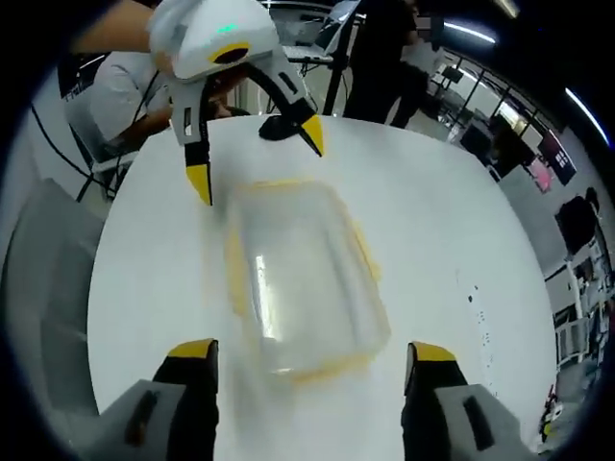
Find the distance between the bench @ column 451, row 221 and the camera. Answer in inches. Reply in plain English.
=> The camera depth at the bench @ column 451, row 221 is 13 inches.
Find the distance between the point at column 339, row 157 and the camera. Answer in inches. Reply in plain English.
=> The camera depth at the point at column 339, row 157 is 14 inches.
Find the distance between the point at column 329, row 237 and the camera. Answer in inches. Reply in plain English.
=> The camera depth at the point at column 329, row 237 is 10 inches.
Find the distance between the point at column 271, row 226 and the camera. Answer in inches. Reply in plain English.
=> The camera depth at the point at column 271, row 226 is 10 inches.
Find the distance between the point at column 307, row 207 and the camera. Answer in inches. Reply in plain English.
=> The camera depth at the point at column 307, row 207 is 11 inches.
